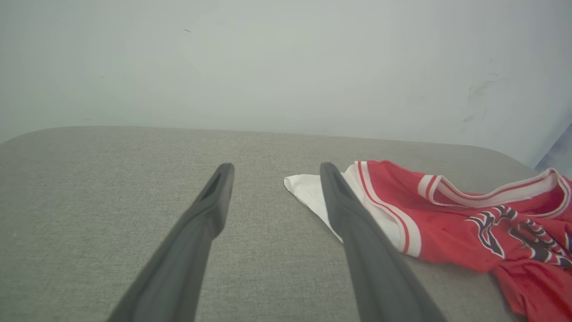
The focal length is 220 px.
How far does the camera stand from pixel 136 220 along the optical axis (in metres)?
0.218

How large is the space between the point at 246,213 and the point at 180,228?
7.04 inches

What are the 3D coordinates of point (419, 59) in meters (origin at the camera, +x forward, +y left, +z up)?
(0.570, -0.362, 0.255)

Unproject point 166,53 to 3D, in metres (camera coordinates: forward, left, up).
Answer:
(0.487, 0.267, 0.229)

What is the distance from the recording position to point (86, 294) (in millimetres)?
158

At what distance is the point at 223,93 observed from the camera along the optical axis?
0.550 meters

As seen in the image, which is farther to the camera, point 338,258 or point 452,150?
point 452,150

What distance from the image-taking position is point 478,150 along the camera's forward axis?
0.522 m

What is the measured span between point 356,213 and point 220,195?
0.049 metres

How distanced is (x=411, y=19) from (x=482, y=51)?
10.18 inches

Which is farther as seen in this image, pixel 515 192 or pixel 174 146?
pixel 174 146

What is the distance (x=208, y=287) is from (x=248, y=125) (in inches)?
18.44

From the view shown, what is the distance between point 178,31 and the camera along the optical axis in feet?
1.537

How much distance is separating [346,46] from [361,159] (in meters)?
0.314

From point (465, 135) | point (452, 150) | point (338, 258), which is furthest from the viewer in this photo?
point (465, 135)

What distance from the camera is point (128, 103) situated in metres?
0.531

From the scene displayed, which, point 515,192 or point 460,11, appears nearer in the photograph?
point 515,192

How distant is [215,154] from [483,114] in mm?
851

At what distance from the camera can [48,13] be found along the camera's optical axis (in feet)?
1.358

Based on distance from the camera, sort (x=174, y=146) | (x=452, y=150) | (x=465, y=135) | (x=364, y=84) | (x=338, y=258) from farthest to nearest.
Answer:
(x=465, y=135), (x=364, y=84), (x=452, y=150), (x=174, y=146), (x=338, y=258)

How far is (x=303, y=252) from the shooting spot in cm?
21.2

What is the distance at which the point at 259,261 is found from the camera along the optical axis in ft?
0.652

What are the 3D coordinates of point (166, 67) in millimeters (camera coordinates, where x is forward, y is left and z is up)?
(501, 272, 203)
